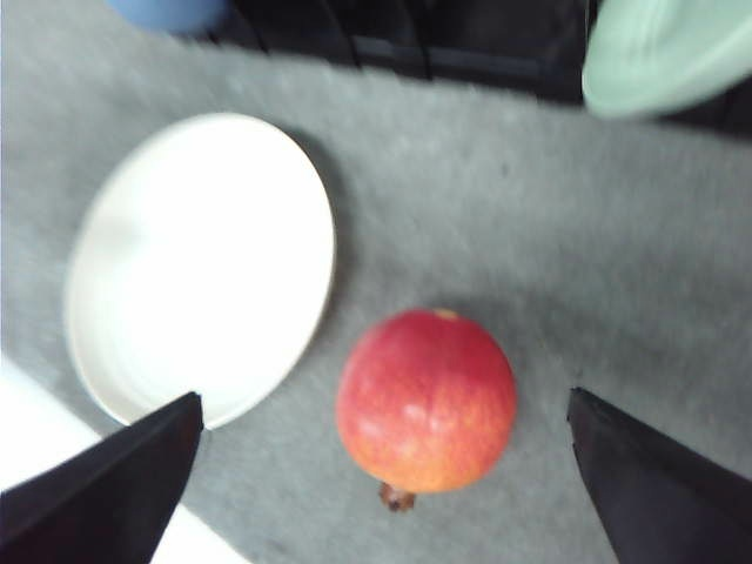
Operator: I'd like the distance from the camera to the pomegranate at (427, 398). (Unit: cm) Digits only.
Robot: 19.9
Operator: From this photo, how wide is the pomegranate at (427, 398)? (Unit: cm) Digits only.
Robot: 7.5
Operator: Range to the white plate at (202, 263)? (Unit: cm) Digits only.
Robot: 35.2
